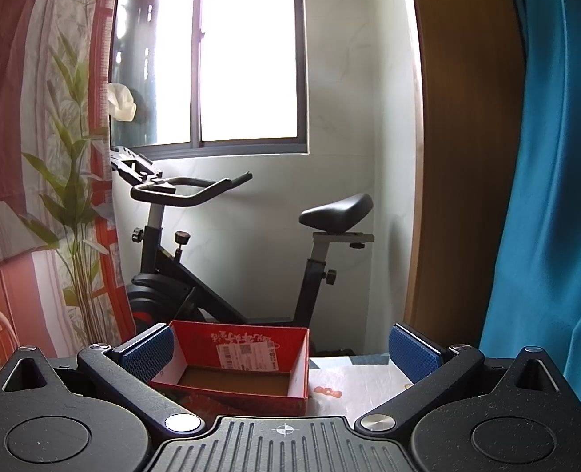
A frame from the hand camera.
**Question:** If I'm looking through this camera, how far away is pixel column 222, row 402? (Unit: centimeters) Number only.
**Answer:** 46.6

**Question:** The wooden panel located at column 461, row 137 — depth? (Unit: centimeters) Number only.
**Answer:** 66.5

**Question:** Pixel column 564, row 196 is how far from the camera? (Unit: centimeters) Number only.
**Answer:** 33.9

**Question:** Order pixel column 354, row 197 and pixel column 187, row 382 by distance to the camera: which is closest?
**Answer:** pixel column 187, row 382

